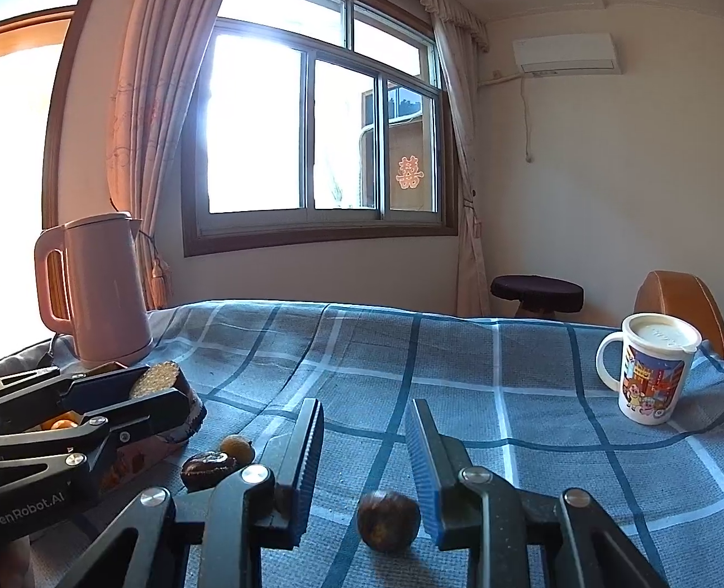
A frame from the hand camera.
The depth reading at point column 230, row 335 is 0.47 m.
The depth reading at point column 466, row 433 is 0.28 m.
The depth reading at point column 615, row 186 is 1.72 m.
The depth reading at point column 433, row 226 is 2.17 m.
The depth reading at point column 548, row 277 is 2.18 m.
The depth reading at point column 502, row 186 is 2.33 m.
